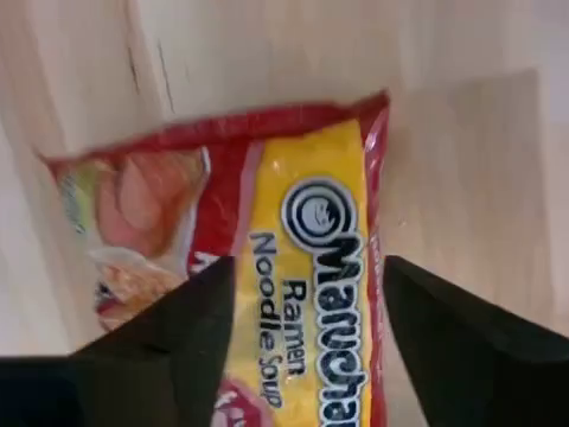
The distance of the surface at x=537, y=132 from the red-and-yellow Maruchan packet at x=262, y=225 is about 0.100 m.
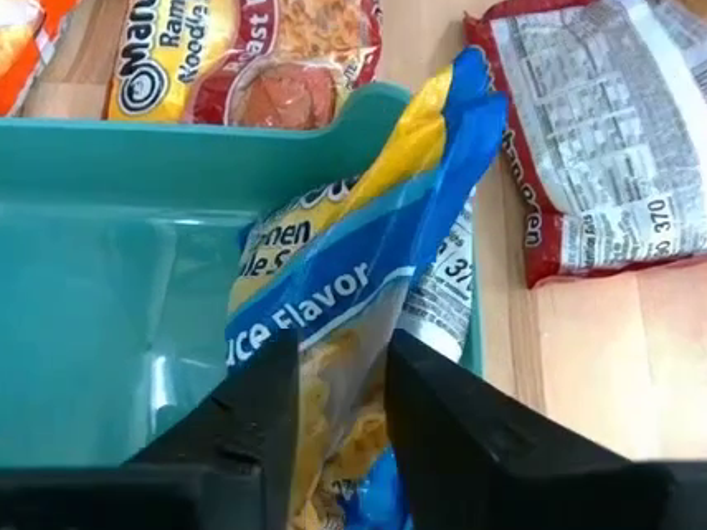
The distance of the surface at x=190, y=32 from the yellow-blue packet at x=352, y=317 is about 0.163 m.
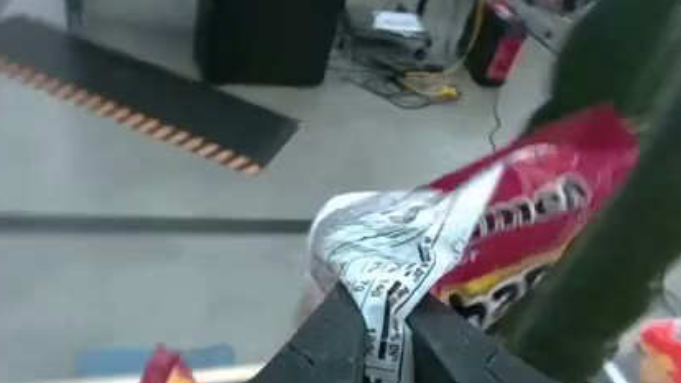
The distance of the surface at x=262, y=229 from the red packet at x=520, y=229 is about 1.672 m.
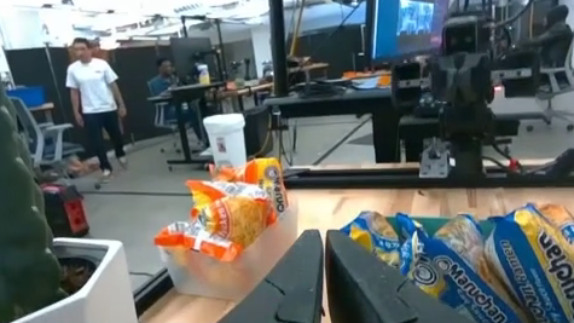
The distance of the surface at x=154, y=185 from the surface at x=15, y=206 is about 4.281 m.
